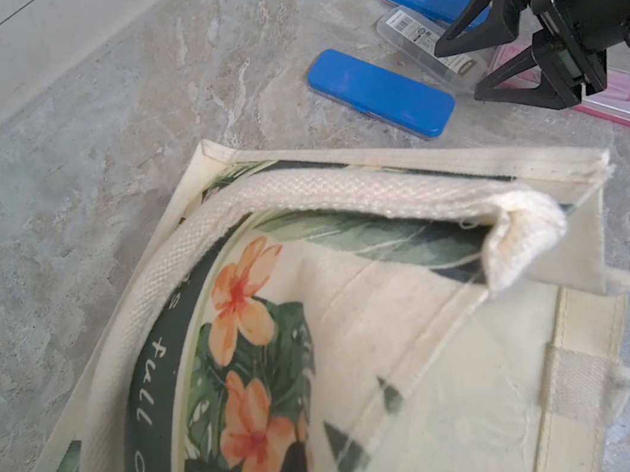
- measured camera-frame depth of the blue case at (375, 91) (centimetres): 43.1
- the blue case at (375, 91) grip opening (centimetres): 5.3
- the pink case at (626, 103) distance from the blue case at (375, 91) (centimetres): 25.0
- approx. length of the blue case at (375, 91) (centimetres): 15.9
